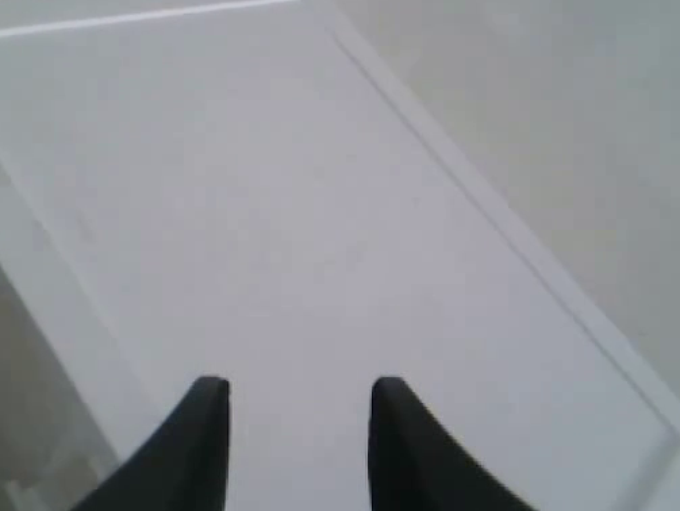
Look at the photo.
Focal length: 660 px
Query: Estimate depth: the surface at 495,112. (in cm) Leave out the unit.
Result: 53.1
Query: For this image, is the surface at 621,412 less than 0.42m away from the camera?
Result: Yes.
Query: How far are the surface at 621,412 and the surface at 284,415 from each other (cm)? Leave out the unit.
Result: 17.4
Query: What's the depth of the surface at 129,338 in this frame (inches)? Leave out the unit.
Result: 9.2
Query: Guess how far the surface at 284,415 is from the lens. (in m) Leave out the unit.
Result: 0.246
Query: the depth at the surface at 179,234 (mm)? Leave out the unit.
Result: 268
